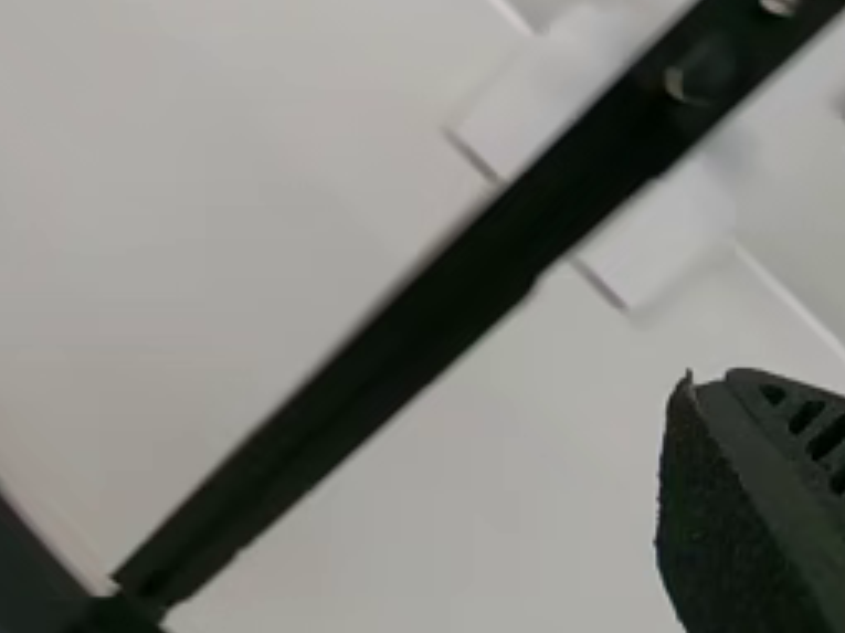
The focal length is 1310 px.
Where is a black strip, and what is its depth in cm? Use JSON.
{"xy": [637, 130], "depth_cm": 47.5}
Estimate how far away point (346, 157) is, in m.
0.55
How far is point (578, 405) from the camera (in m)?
0.55
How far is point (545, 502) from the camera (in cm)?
57.5
